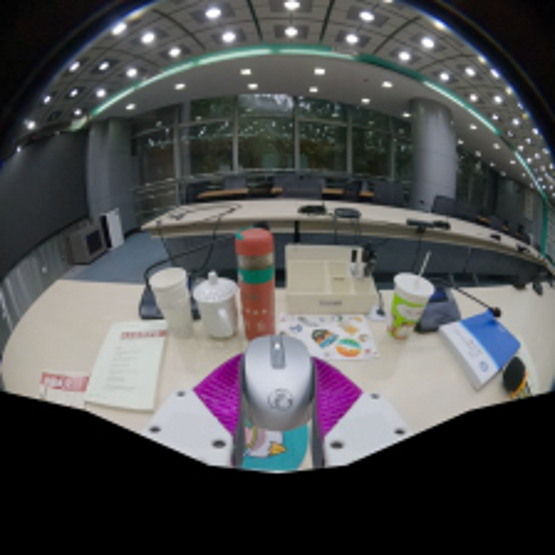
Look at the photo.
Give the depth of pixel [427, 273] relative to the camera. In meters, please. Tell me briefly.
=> Pixel [427, 273] appears at a camera distance of 2.10 metres.
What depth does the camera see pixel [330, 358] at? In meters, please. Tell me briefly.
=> Pixel [330, 358] appears at a camera distance of 0.39 metres.
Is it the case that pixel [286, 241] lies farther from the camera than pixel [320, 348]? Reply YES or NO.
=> YES
